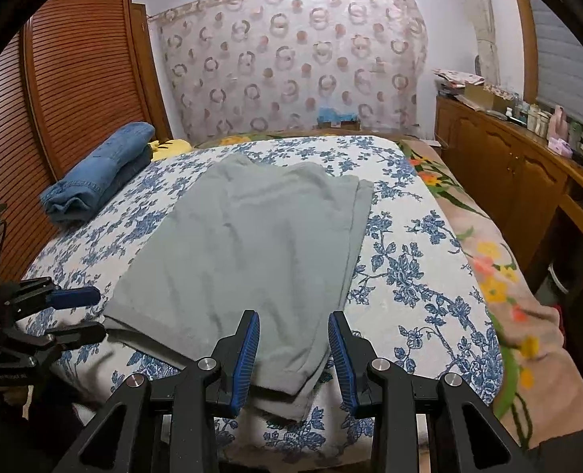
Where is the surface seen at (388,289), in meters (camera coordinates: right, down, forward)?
(0.078, 0.042, 0.185)

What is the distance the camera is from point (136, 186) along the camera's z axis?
43.8 centimetres

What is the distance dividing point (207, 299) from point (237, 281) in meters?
0.029

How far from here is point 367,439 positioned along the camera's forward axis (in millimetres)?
98

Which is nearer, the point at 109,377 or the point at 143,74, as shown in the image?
the point at 109,377

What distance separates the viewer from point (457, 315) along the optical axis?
6.06 inches

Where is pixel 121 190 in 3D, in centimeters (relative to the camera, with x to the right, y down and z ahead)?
(-37.0, -10.9, 44.5)

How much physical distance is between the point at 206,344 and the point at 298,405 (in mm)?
70

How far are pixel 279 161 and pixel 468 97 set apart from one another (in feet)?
5.496

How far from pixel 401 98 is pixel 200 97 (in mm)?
1710

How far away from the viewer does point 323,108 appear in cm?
185.4

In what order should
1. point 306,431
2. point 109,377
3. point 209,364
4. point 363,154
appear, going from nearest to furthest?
point 209,364
point 306,431
point 109,377
point 363,154

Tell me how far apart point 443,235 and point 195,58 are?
2.316 m

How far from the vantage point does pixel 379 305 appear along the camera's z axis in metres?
0.175

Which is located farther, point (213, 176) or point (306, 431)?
point (213, 176)

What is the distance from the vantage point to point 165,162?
533 mm

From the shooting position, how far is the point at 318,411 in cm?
11.7

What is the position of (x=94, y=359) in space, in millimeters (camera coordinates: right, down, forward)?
(-169, 100, 142)

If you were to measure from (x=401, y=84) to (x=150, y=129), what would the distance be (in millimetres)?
1896

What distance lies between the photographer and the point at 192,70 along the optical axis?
1.695m

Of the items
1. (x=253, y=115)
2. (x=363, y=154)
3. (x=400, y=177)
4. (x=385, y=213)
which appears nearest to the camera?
(x=385, y=213)

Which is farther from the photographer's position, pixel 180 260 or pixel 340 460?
pixel 180 260

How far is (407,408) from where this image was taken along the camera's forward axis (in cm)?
5.2
